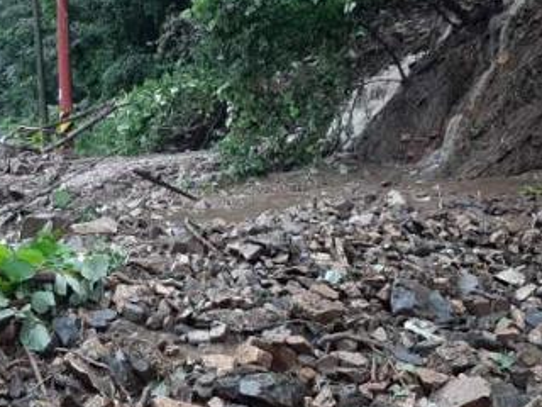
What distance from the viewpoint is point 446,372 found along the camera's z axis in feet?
14.4

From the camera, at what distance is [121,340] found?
4310 millimetres

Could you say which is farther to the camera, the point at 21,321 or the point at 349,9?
the point at 349,9

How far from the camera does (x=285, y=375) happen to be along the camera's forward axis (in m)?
4.10

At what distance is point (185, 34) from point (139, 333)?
37.8 feet

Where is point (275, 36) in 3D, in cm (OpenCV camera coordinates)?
(5, -205, 977)

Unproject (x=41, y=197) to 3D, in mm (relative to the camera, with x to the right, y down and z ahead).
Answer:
(-3010, -76, 10428)

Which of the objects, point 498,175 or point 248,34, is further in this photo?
point 248,34

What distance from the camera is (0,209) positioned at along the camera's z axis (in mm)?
10377

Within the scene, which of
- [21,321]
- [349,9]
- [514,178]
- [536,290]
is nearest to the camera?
[21,321]

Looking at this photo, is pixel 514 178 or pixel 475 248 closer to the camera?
pixel 475 248

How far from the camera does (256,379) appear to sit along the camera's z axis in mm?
3984

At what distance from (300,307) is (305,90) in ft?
18.8

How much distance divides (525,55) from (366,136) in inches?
84.0

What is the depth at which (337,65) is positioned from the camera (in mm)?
10059

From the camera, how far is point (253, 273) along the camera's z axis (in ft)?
17.7

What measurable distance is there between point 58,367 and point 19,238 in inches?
148

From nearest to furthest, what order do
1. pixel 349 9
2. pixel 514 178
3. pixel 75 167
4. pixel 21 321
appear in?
1. pixel 21 321
2. pixel 514 178
3. pixel 349 9
4. pixel 75 167

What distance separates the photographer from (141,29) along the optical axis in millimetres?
19635

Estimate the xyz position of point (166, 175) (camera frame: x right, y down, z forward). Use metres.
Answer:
(-1.38, -0.37, 10.62)

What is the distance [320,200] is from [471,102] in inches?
86.7

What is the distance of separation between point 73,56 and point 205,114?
9.27m

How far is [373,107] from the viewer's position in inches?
400
